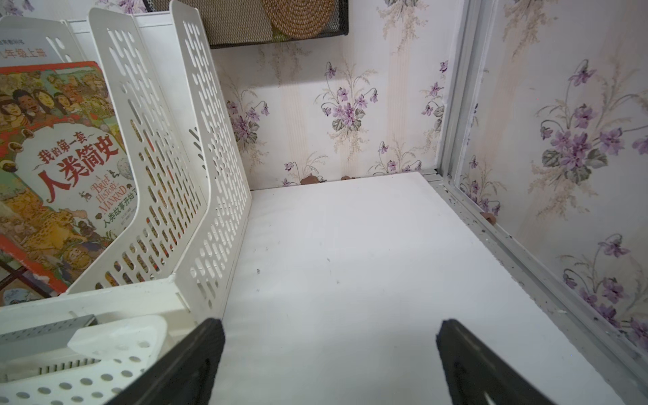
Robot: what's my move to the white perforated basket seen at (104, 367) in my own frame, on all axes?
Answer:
Left: 16.2 centimetres, down: 8.6 centimetres, forward: 3.3 centimetres.
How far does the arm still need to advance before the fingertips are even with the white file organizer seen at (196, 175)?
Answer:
Approximately 30.5 centimetres.
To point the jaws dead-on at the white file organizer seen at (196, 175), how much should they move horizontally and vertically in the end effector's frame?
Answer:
Left: 22.8 centimetres, down: 5.0 centimetres.
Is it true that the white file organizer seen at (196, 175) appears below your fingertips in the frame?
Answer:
No.
